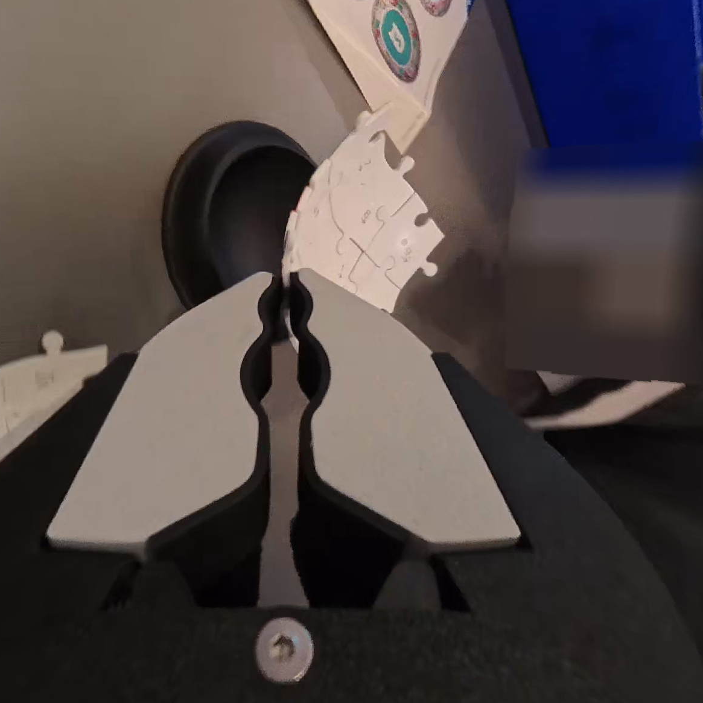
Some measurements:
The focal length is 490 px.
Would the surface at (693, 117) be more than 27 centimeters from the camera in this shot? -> Yes
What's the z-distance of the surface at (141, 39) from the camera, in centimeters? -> 14.7
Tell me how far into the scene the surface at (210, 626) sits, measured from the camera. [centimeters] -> 5.2
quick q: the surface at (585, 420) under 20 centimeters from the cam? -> No
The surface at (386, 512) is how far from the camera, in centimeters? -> 6.9
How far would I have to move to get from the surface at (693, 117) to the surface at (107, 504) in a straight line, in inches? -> 16.7
